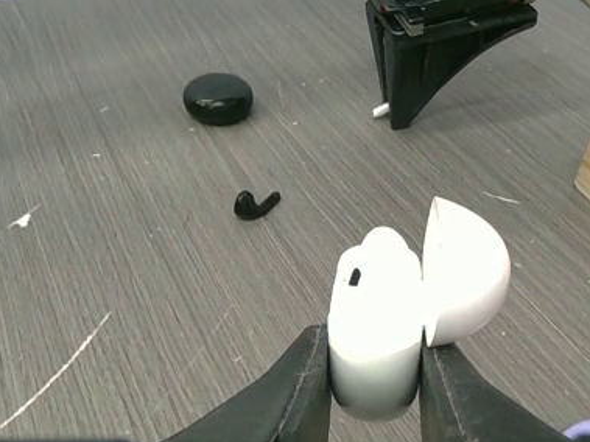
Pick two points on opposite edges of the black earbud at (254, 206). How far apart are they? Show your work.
True size ~ 2.5 cm
Endpoints: (234, 206), (274, 206)
Size in pixels = 274 - 234 = 40 px
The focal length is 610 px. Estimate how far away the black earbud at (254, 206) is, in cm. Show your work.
Distance from the camera = focal length * true size / size in pixels = 610 * 2.5 / 40 = 38.1 cm
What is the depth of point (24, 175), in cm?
38.1
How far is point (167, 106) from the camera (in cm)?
44.5
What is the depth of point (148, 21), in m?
0.538
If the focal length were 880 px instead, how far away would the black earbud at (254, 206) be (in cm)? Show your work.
Distance from the camera = focal length * true size / size in pixels = 880 * 2.5 / 40 = 55.0 cm
